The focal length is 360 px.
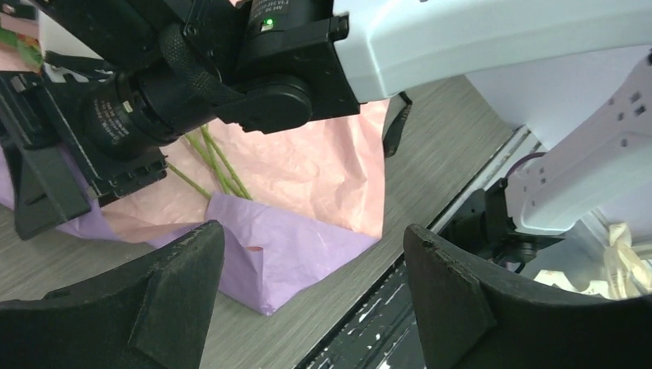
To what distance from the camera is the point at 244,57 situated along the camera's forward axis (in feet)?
0.60

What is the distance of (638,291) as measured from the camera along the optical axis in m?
0.60

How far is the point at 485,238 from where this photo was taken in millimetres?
440

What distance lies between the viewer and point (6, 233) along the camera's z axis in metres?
0.31

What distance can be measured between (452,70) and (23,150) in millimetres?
262

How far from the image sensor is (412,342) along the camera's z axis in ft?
1.40

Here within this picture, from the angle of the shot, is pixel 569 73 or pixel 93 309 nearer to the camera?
pixel 93 309

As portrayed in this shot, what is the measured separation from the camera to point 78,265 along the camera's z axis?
323 mm

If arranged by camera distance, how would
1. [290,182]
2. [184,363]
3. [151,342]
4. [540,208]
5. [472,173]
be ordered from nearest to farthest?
[151,342] → [184,363] → [540,208] → [290,182] → [472,173]

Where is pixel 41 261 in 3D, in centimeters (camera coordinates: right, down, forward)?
(-25.8, 7.0, 31.4)

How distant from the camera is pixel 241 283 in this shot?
351 mm

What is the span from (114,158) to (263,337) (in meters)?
0.23

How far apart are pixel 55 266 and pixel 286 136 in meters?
0.28

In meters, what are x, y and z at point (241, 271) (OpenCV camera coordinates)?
(-0.084, 0.086, 0.349)

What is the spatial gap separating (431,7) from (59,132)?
0.782 feet

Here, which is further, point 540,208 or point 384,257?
point 384,257

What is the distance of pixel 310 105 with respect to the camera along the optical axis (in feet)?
0.61

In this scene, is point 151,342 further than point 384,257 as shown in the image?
No

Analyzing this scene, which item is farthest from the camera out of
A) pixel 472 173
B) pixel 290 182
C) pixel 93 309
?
pixel 472 173

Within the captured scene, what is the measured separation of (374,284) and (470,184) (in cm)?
24.7

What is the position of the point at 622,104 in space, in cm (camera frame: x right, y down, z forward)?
(20.4, -5.5, 24.7)

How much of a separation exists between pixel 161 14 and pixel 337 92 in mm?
95

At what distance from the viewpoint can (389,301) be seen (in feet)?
1.44
